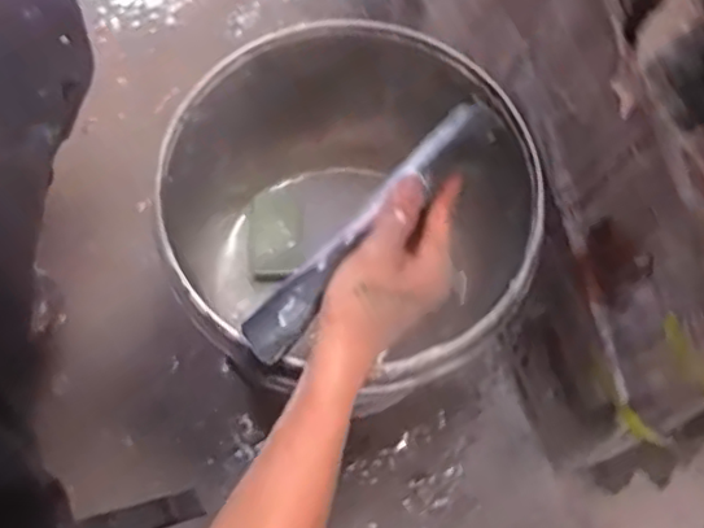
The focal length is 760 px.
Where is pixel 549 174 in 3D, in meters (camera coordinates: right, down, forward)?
(0.163, -0.074, 0.618)

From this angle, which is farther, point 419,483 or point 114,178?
point 114,178

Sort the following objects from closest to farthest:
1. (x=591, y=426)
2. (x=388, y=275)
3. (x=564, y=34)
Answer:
(x=388, y=275), (x=564, y=34), (x=591, y=426)

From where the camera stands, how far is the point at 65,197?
979 mm

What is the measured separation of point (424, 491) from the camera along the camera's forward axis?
85.9 cm

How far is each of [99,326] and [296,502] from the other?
0.533 meters

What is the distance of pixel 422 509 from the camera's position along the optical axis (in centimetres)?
85.3

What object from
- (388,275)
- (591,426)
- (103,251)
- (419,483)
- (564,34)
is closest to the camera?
(388,275)

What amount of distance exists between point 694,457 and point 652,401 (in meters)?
0.328

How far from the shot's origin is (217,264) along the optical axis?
0.823 metres

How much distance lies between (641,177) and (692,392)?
15.4cm

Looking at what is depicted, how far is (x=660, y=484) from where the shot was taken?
859mm

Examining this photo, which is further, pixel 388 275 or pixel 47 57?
pixel 47 57

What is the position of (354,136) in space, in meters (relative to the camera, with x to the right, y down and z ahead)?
(0.003, -0.141, 0.830)

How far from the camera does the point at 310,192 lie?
0.836 metres

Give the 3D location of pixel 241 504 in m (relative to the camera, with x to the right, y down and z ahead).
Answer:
(-0.069, 0.151, 0.489)

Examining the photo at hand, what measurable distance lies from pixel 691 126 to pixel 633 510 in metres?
0.564

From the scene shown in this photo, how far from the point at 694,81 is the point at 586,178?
0.545 feet

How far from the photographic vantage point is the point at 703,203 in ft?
1.459

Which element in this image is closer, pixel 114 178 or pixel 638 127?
pixel 638 127

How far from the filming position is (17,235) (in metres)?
0.612

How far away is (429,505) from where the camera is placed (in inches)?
33.63

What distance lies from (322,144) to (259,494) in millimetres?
446
